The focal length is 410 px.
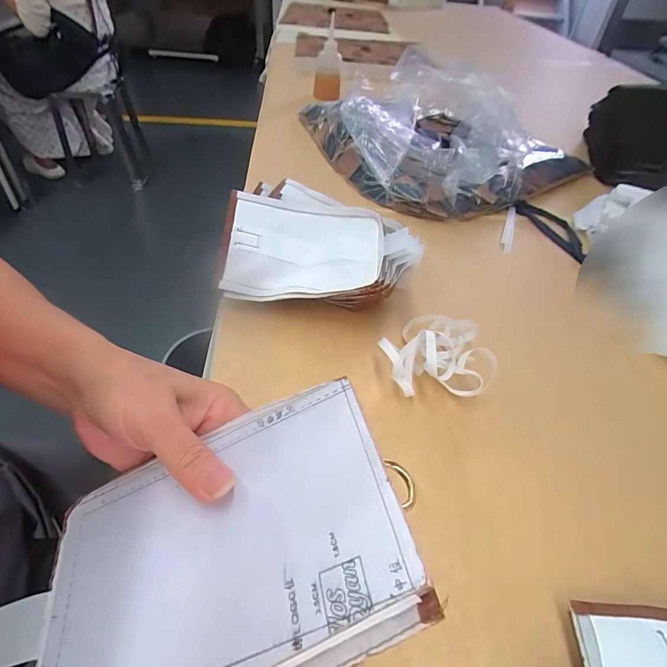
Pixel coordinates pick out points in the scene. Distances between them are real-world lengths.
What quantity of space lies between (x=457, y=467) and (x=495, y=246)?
1.195 feet

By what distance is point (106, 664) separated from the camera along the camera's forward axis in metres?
0.178

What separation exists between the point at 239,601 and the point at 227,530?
3.2cm

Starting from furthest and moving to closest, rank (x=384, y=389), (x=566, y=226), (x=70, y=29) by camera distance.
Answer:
1. (x=70, y=29)
2. (x=566, y=226)
3. (x=384, y=389)

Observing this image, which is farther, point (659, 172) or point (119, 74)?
point (119, 74)

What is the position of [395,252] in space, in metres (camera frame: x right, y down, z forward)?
(0.068, -0.088, 0.446)

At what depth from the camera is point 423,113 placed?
881mm

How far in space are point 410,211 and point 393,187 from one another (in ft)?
0.151

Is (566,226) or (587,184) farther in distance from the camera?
(587,184)

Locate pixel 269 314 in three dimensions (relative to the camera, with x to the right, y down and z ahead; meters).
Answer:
(-0.071, -0.021, 0.456)

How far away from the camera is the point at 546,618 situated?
0.278m

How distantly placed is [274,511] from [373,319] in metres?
0.307

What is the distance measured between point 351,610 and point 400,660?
0.151 m

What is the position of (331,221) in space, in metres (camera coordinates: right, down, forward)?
(-0.002, -0.134, 0.488)

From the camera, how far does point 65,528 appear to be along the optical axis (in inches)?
9.13

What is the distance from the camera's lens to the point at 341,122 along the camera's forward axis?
74.4 cm

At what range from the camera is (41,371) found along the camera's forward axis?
249 millimetres

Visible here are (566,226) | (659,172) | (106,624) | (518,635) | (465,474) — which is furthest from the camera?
(659,172)

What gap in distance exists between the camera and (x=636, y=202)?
611mm

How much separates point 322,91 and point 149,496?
3.216 ft

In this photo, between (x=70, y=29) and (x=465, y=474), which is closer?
(x=465, y=474)

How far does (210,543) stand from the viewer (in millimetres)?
193

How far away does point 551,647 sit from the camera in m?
0.266
